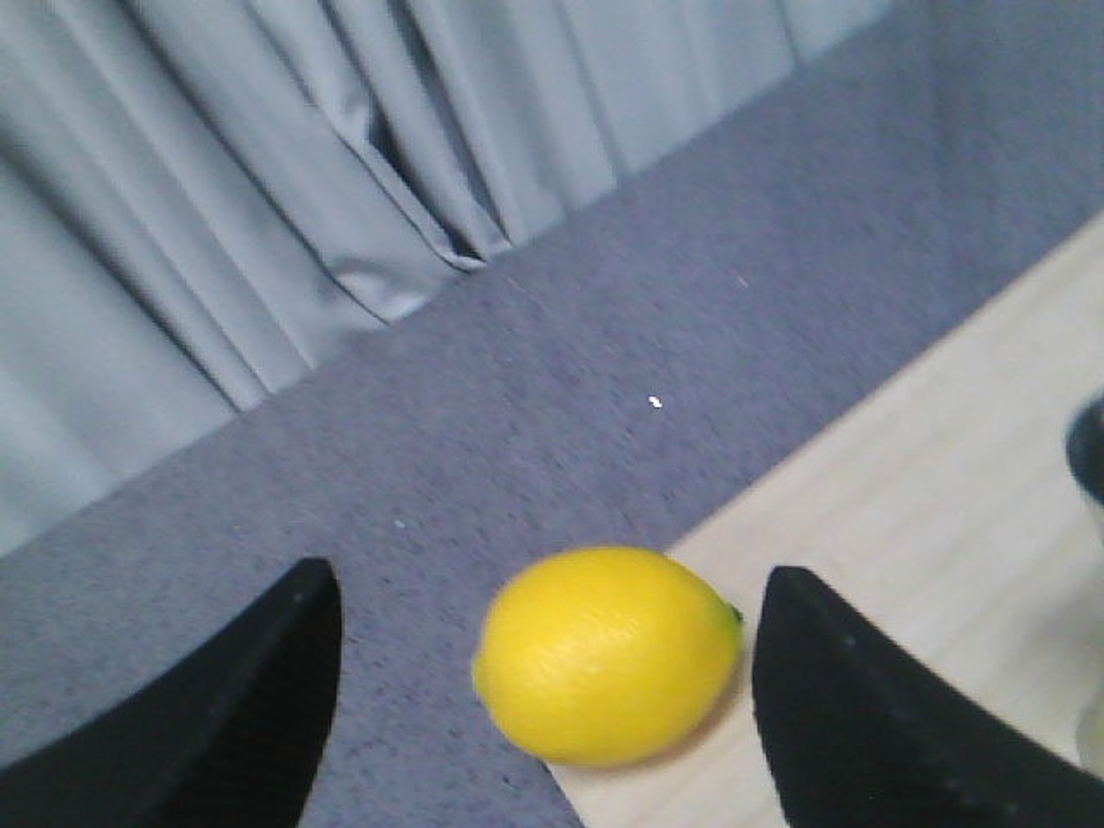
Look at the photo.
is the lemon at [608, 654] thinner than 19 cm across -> yep
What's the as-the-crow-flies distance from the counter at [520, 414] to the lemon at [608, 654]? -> 24.5 cm
